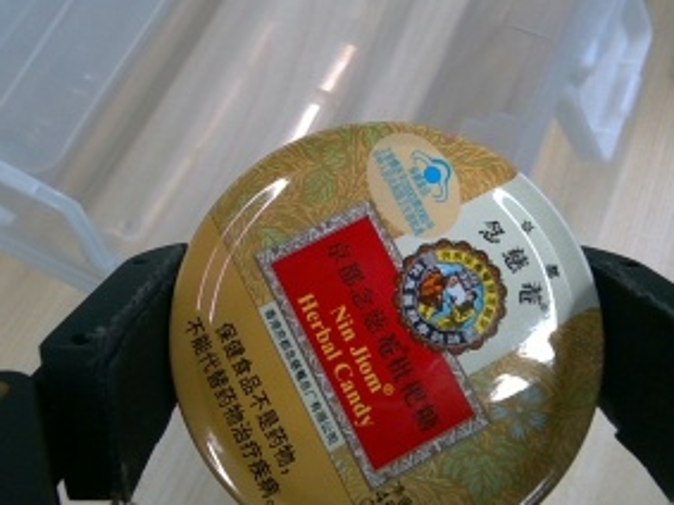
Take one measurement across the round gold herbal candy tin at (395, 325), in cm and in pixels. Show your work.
Physical size ~ 6.6 cm
Edges: (172, 325), (598, 325)
Size in pixels = 598 - 172 = 426 px
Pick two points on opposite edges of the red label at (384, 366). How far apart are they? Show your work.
Physical size ~ 3.4 cm
Edges: (319, 241), (424, 442)
Size in pixels = sqrt((424 - 319)**2 + (442 - 241)**2) = 227 px
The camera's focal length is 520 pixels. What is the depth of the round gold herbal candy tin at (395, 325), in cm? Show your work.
Depth = focal length * physical size / size in pixels = 520 * 6.6 / 426 = 8.1 cm
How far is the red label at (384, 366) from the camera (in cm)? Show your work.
Depth = focal length * physical size / size in pixels = 520 * 3.4 / 227 = 7.8 cm
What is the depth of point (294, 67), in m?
0.281
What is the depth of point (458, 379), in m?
0.077
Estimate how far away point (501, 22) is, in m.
0.284
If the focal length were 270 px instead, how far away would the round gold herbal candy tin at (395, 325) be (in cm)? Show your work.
Depth = focal length * physical size / size in pixels = 270 * 6.6 / 426 = 4.2 cm
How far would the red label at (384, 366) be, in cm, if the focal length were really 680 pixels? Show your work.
Depth = focal length * physical size / size in pixels = 680 * 3.4 / 227 = 10.2 cm
